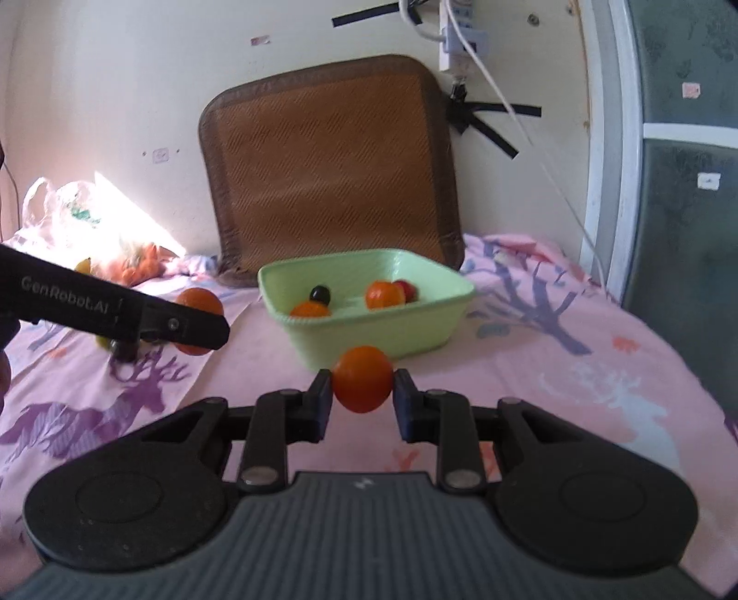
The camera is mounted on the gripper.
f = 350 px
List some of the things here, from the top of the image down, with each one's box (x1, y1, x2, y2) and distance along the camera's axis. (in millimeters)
1. white power strip: [439, 0, 488, 78]; 394 mm
2. light green plastic basket: [258, 249, 475, 369]; 264 mm
3. yellow fruit: [74, 258, 91, 275]; 460 mm
4. red round fruit: [393, 280, 418, 303]; 359 mm
5. black round fruit: [309, 285, 331, 306]; 361 mm

